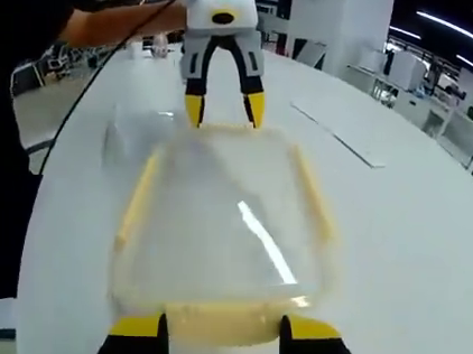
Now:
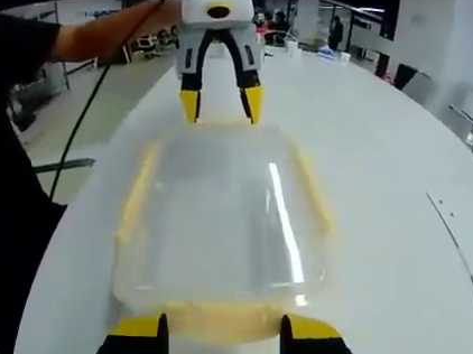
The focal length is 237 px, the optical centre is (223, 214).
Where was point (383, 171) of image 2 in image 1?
hidden
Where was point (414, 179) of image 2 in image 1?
[282, 100]
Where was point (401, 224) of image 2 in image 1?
[268, 116]
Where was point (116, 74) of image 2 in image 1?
[32, 99]
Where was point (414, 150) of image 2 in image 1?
[287, 88]
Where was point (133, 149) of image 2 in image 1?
[88, 115]
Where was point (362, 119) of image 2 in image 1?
hidden
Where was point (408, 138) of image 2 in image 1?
[284, 83]
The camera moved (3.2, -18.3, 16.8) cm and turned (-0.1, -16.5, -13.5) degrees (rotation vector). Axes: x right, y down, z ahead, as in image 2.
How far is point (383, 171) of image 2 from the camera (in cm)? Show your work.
In image 1: hidden, so can't triangulate
Depth by eye ≈ 33.7 cm
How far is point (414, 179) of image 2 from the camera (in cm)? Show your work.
In image 1: (282, 100)
Lens distortion: too large to triangulate
Depth by eye ≈ 33.1 cm
